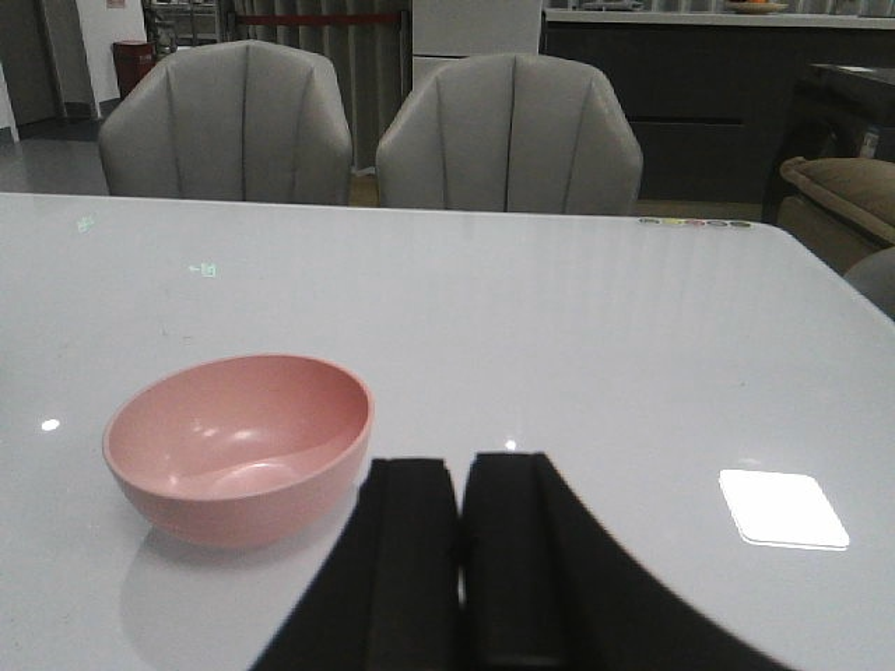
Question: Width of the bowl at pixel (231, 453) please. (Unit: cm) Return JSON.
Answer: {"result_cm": 12.5}

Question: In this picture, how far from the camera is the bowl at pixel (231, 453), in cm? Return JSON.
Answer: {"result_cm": 40.1}

